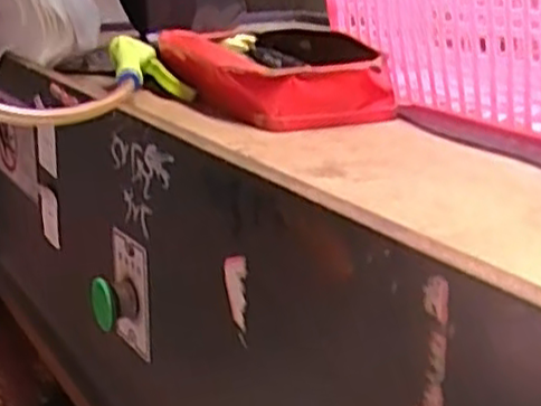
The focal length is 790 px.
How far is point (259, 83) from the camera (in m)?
0.686
